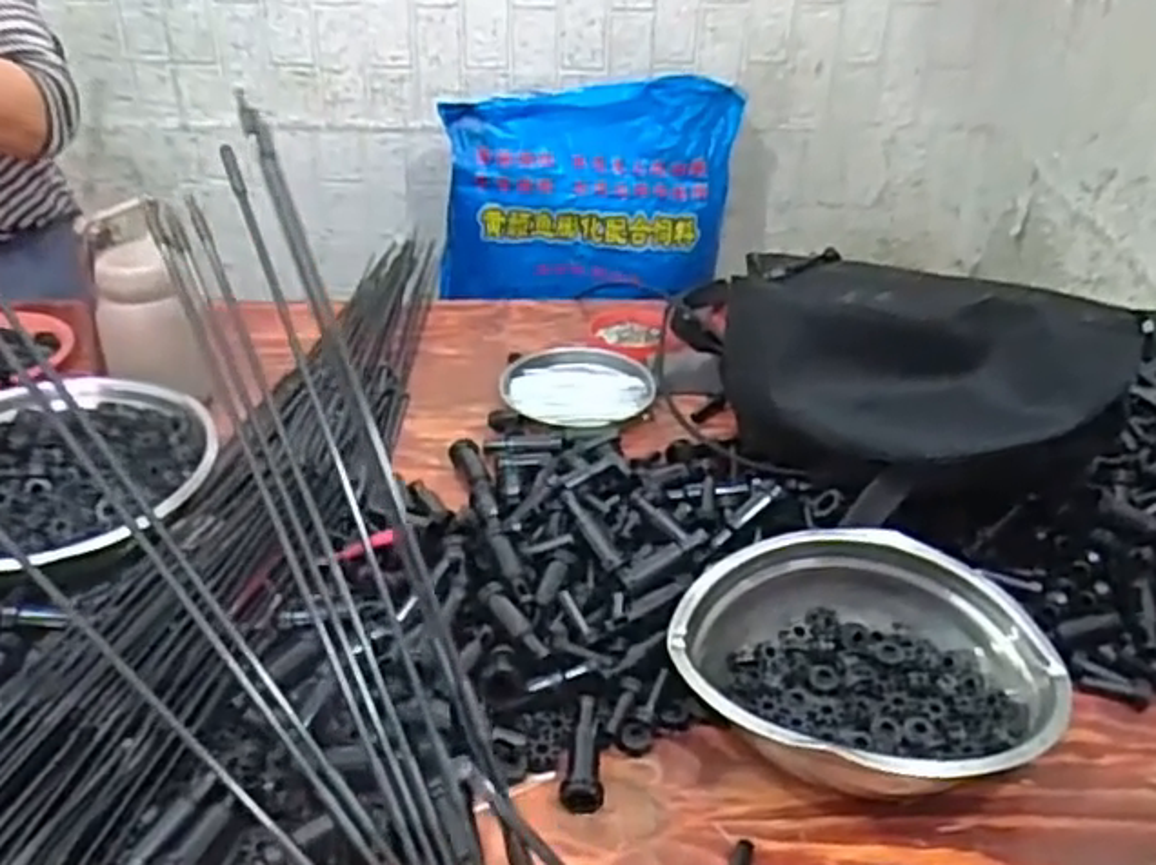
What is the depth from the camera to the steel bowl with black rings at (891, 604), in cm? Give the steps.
Edge pixels: (671, 662), (1063, 662)
Real span across the line of sight ≈ 23.3 cm
Span in the image = 1063 - 671 = 392 px
Focal length ≈ 1060 px
Distance from the camera = focal length · real span / span in the image = 1060 · 23.3 / 392 = 63.0 cm
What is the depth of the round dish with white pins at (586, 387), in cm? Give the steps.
Edge pixels: (498, 387), (656, 387)
Real span across the line of sight ≈ 14.3 cm
Span in the image = 656 - 498 = 158 px
Distance from the camera = focal length · real span / span in the image = 1060 · 14.3 / 158 = 95.9 cm
